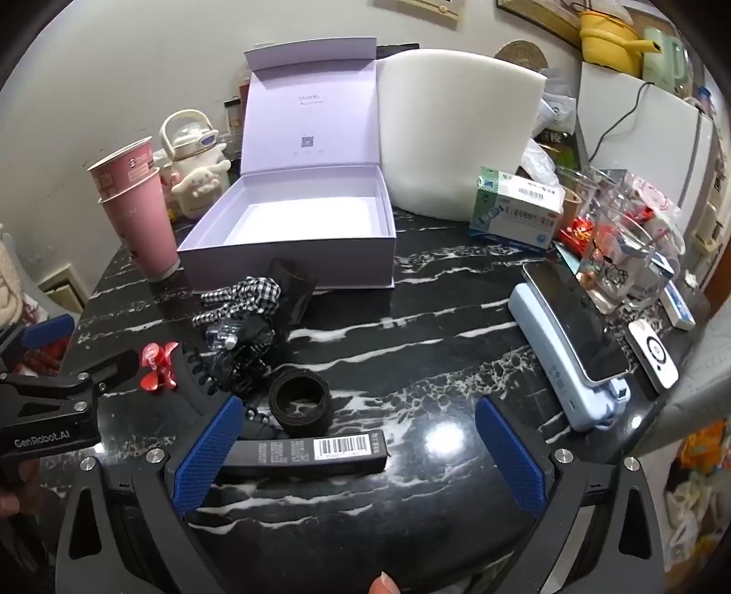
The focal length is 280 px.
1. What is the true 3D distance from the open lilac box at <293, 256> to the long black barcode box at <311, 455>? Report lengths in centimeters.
17.4 centimeters
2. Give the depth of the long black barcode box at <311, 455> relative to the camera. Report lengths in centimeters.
14.4 centimeters
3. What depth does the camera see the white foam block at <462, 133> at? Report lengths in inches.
11.4 inches
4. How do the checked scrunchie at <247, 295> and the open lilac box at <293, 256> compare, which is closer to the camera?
the checked scrunchie
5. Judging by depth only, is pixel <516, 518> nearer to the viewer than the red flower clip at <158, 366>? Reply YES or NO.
YES
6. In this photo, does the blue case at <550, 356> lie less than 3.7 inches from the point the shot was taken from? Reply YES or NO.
NO
